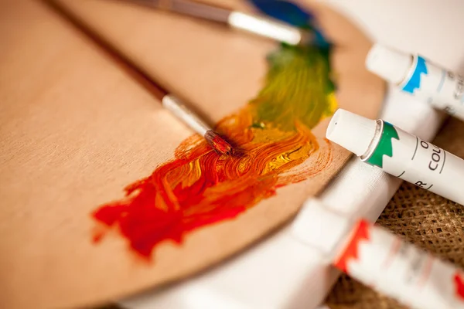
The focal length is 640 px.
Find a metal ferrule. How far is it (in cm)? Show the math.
Position in the image: (265, 28)
Endpoints: (229, 17), (302, 38)
Size in the image = √((302 - 229)² + (38 - 17)²) = 76 px
Actual size ≈ 3.3 cm
Distance = focal length · actual size / size in the image = 640 · 3.3 / 76 = 27.8 cm
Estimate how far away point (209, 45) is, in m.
0.281
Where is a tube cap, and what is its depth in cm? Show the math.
Position in the image: (320, 227)
Endpoints: (298, 213), (339, 241)
Size in the image = √((339 - 298)² + (241 - 213)²) = 50 px
Actual size ≈ 1.5 cm
Distance = focal length · actual size / size in the image = 640 · 1.5 / 50 = 19.2 cm
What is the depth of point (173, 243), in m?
0.205
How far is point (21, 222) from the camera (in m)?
0.212
